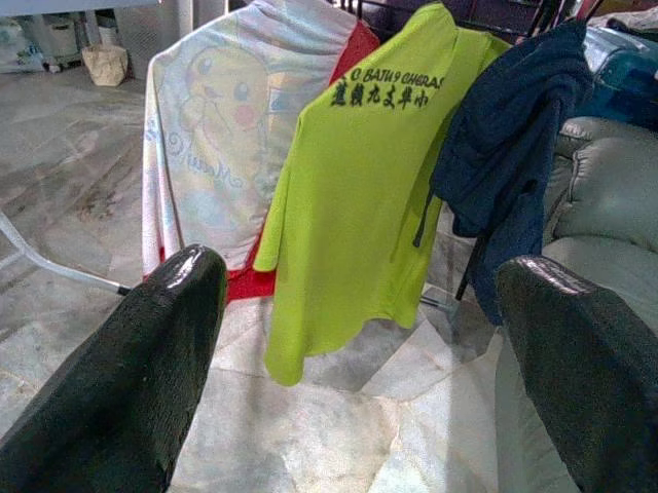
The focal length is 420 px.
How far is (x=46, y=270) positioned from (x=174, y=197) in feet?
2.404

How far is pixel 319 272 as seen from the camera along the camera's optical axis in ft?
2.019

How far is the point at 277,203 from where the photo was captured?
0.547 metres

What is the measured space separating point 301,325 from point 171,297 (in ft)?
1.935

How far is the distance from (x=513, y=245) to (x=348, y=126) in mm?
262

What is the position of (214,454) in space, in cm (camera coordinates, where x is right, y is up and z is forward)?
(-21.7, -40.4, 78.6)

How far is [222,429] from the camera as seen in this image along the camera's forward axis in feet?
2.701

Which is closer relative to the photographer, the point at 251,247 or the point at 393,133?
the point at 393,133

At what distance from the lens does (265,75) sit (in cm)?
56.5

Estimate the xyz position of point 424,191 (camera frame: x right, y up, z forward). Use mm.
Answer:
(158, 84, 686)

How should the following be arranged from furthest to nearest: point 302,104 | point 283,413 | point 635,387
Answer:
1. point 283,413
2. point 302,104
3. point 635,387

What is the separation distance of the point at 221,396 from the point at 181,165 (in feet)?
1.778

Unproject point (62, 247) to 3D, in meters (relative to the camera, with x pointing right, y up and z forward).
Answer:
(-0.734, -0.013, 1.139)

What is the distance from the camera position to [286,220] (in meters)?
0.555

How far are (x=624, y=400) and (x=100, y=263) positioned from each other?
4.078 ft

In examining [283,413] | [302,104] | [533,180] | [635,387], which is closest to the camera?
[635,387]

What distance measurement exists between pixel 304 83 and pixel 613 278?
1.950 ft

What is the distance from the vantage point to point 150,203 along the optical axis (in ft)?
1.799

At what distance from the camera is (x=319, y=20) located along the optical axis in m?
0.573

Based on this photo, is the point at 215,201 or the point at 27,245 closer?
the point at 215,201

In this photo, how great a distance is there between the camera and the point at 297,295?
24.08 inches

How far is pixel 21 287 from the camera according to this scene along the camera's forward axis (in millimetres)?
1009

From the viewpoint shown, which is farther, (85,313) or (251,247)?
(85,313)
